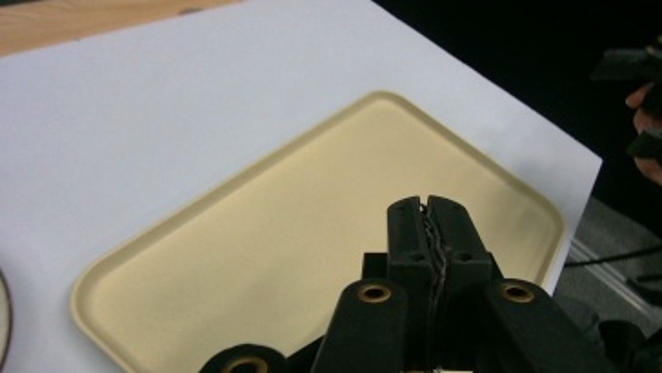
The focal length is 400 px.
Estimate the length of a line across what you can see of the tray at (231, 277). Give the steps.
True size: about 40.7 cm
Opposite edges: (73, 316), (506, 171)
Size in pixels = sqrt((506 - 73)^2 + (316 - 171)^2) = 457 px
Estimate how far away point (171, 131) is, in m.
0.342
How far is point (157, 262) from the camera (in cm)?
26.8
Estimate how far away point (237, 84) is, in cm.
40.7
